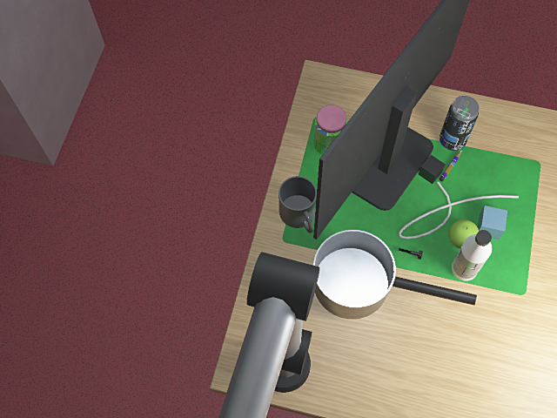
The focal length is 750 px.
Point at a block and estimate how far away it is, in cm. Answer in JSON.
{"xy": [493, 221], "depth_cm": 163.9}
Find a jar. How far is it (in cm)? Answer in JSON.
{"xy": [328, 126], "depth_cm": 166.4}
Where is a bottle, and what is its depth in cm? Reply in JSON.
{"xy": [472, 255], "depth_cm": 151.9}
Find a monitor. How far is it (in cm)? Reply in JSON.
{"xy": [387, 124], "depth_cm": 157.0}
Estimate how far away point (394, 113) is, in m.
1.514
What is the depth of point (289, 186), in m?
1.673
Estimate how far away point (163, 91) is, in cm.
282.8
